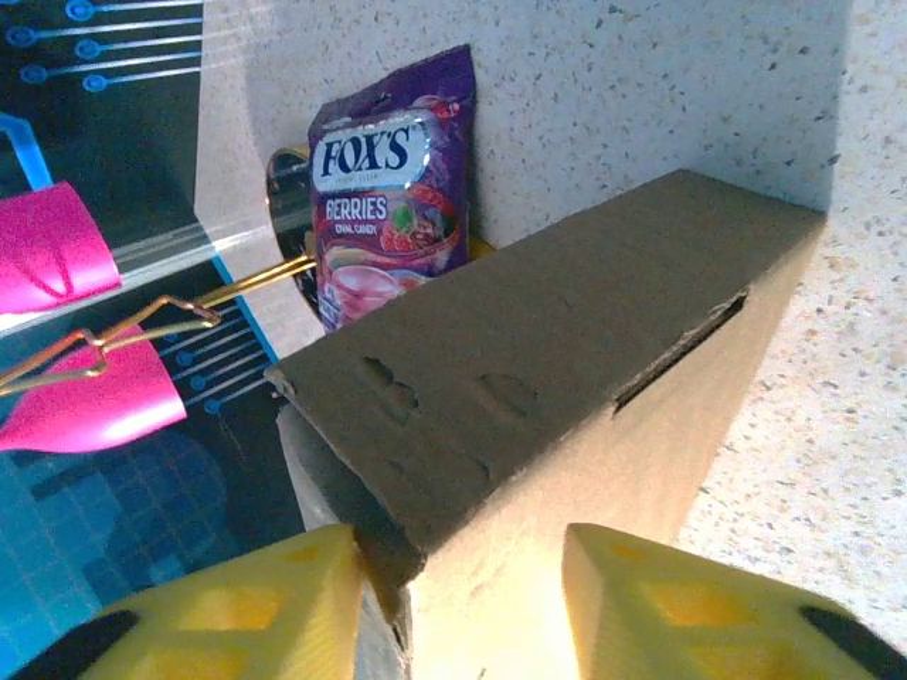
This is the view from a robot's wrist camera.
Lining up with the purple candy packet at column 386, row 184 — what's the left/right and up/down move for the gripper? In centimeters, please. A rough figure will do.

Left by 4 cm, up by 2 cm.

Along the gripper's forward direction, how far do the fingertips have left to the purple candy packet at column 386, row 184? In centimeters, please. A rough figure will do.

21 cm.

